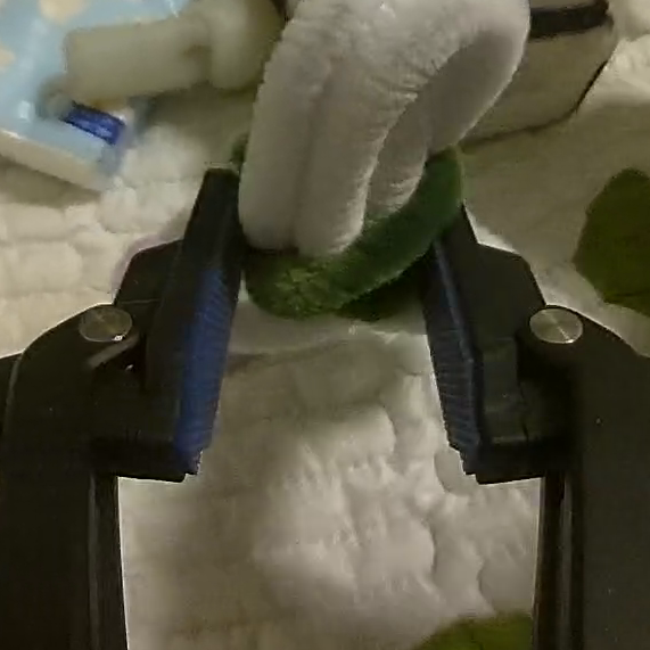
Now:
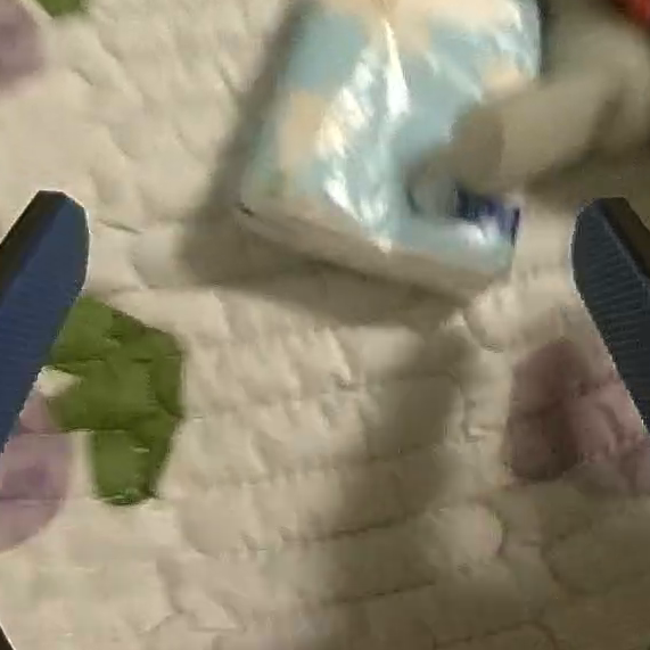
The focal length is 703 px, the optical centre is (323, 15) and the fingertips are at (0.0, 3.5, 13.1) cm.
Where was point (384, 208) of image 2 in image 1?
[20, 115]
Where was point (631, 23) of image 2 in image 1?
out of view
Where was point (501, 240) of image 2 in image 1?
[102, 142]
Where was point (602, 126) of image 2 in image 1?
[201, 65]
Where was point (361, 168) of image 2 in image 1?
[5, 87]
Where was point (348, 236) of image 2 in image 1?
out of view
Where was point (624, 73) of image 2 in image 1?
[211, 24]
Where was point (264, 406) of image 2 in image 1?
out of view
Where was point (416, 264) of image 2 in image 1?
[38, 153]
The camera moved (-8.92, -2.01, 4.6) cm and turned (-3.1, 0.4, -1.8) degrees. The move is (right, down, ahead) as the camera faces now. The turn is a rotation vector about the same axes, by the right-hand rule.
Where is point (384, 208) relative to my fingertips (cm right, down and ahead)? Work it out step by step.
Same point in image 1: (20, 115)
Lens distortion: too large to triangulate
Estimated depth ≈ 11.8 cm
Right of the camera ≈ 1.0 cm
Down from the camera ≈ 3.4 cm
Offset = (right, down, depth) − fingertips = (1.0, 3.4, 11.8) − (0.0, 3.5, 13.1) = (1.0, -0.1, -1.3) cm
Between the fingers? yes
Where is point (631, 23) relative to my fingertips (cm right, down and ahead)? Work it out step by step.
Same point in image 1: out of view, so can't triangulate
Estimated depth ≈ 14.5 cm
Right of the camera ≈ 6.8 cm
Down from the camera ≈ 0.2 cm
Offset = (right, down, depth) − fingertips = (6.8, 0.2, 14.5) − (0.0, 3.5, 13.1) = (6.8, -3.3, 1.4) cm
Between the fingers? no
